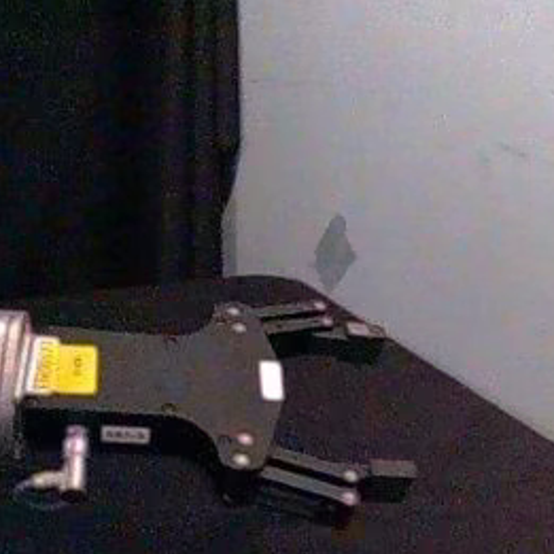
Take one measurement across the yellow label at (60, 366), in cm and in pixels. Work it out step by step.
True span ≈ 2.3 cm
Edge pixels: (35, 366), (98, 366)
Span in the image = 98 − 35 = 63 px
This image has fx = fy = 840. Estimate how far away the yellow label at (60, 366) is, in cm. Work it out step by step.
Depth = focal length × true span ÷ span in the image = 840 × 2.3 ÷ 63 = 30.7 cm
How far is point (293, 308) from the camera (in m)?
0.38
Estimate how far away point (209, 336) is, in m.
0.34
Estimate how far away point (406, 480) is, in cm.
32.4
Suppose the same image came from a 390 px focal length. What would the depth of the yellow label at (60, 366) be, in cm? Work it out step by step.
Depth = focal length × true span ÷ span in the image = 390 × 2.3 ÷ 63 = 14.2 cm
